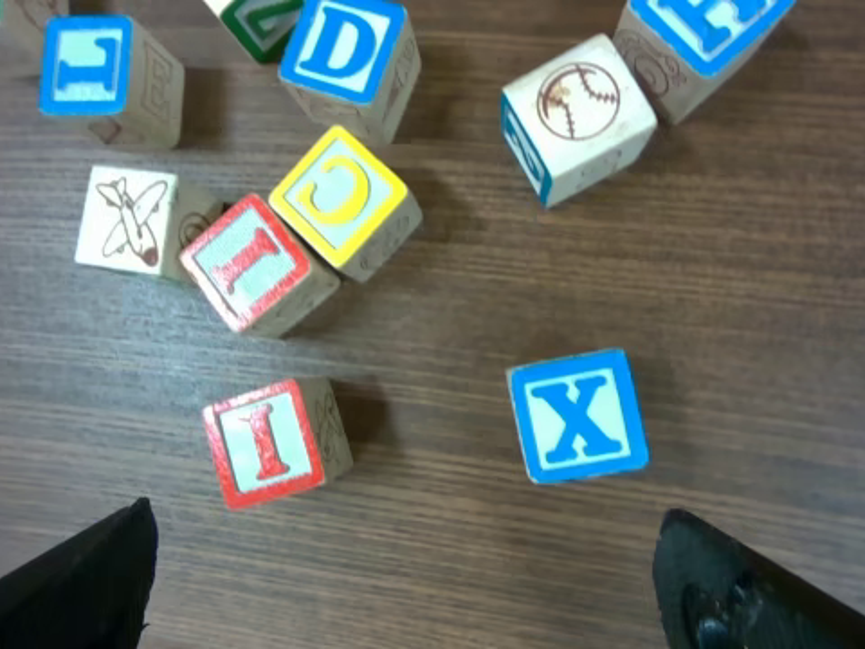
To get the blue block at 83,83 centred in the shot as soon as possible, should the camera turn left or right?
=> Left.
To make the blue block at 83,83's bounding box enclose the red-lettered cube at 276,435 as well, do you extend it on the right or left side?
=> Right.
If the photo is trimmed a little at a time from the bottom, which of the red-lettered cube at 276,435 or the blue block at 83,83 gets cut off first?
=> The red-lettered cube.
